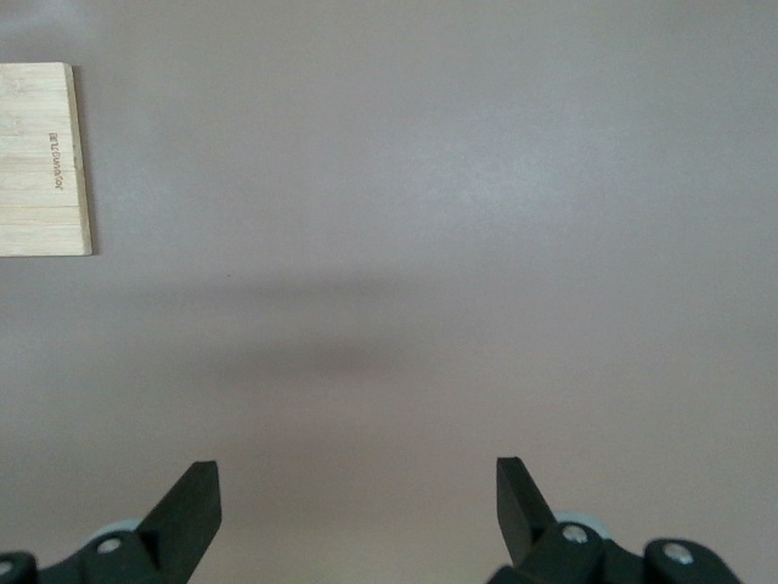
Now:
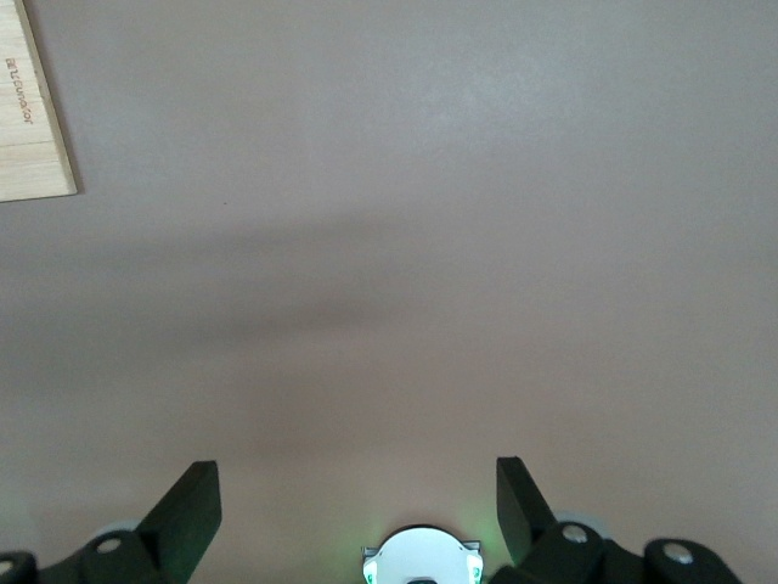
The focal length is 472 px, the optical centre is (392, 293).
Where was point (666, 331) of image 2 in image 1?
[651, 434]
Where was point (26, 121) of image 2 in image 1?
[57, 187]
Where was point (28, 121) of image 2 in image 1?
[59, 187]
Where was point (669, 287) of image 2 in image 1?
[653, 390]
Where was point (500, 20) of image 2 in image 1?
[497, 133]
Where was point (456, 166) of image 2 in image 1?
[450, 258]
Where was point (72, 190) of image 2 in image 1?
[87, 251]
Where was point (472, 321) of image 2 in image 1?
[457, 409]
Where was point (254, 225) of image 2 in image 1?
[254, 298]
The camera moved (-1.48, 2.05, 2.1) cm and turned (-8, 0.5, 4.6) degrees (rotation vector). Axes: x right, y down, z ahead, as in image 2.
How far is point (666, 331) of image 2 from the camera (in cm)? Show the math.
In image 1: (651, 434)
Lens distortion: small
Without the rotation = (651, 434) rotated by (8, -0.5, -4.6) degrees = (646, 344)
Disparity in x = 646 - 666 = -20 px
Pixels from centre = 646 - 392 = 254 px
Depth = (focal length * move right - pixels from centre * move ahead) / disparity = (472 * (-1.48) - 254 * 2.1) / (-20) = (-698.56 - 533.4) / (-20) = -1231.96 / (-20) = 61.6 cm
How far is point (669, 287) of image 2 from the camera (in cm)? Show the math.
In image 1: (653, 390)
Lens distortion: small
Without the rotation = (653, 390) rotated by (8, -0.5, -4.6) degrees = (648, 302)
Disparity in x = 648 - 669 = -21 px
Pixels from centre = 648 - 392 = 256 px
Depth = (focal length * move right - pixels from centre * move ahead) / disparity = (472 * (-1.48) - 256 * 2.1) / (-21) = (-698.56 - 537.6) / (-21) = -1236.16 / (-21) = 58.9 cm
